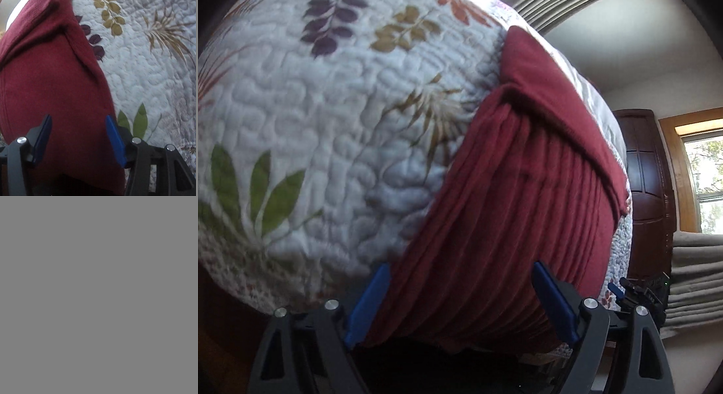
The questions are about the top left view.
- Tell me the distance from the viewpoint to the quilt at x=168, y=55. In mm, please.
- That's 160 millimetres.
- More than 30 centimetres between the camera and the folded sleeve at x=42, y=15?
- No.
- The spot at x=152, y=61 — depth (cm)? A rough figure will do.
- Estimated at 17 centimetres.
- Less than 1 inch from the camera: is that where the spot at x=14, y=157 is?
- No.
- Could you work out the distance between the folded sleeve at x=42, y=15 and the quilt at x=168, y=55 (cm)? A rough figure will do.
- roughly 21 centimetres
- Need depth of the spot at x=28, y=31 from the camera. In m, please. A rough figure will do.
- Depth: 0.17 metres.
